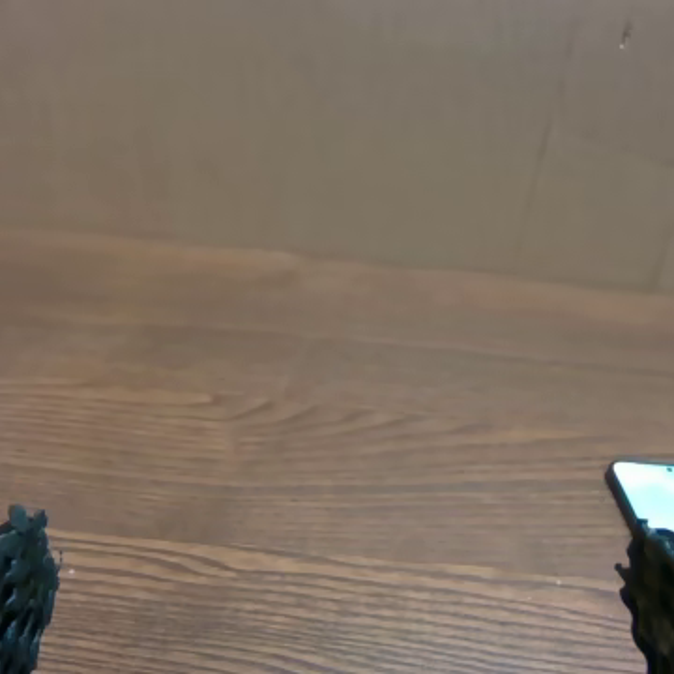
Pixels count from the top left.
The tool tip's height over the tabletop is 17 cm.
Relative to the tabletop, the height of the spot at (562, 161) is 12 cm.
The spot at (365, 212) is 5 cm above the tabletop.
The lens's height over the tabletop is 25 cm.
